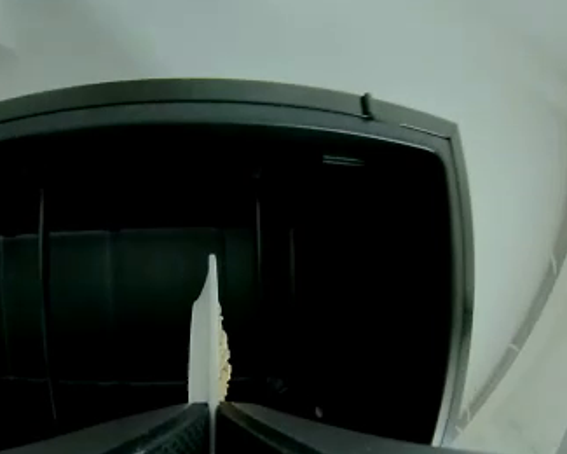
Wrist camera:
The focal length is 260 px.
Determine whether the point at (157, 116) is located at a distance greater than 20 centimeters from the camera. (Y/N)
N

